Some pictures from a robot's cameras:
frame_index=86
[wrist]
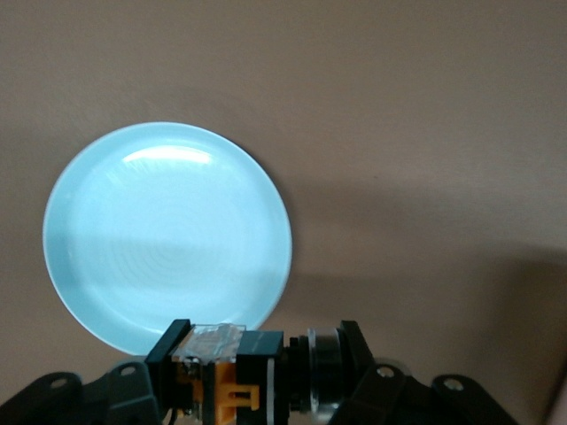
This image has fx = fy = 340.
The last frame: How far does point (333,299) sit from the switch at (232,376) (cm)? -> 17.8
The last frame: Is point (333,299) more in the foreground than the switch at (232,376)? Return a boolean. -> False
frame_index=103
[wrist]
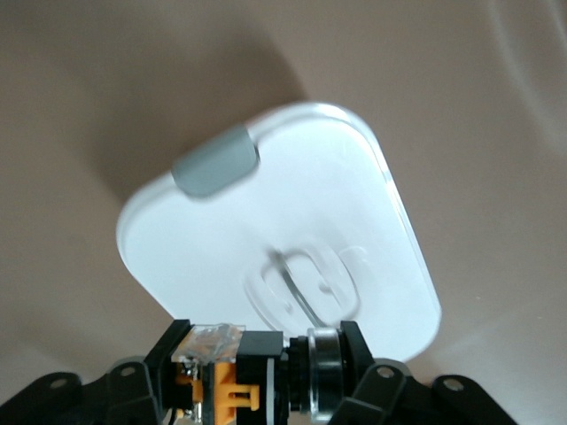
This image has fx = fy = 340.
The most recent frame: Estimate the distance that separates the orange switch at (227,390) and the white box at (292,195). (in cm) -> 17.5
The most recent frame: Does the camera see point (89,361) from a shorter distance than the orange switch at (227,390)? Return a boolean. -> False
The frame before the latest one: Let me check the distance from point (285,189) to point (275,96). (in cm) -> 7.3
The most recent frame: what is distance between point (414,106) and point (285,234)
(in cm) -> 25.0
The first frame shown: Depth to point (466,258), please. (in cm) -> 29.3
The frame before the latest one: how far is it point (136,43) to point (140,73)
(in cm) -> 2.1
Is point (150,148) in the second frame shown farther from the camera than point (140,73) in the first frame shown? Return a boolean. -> True
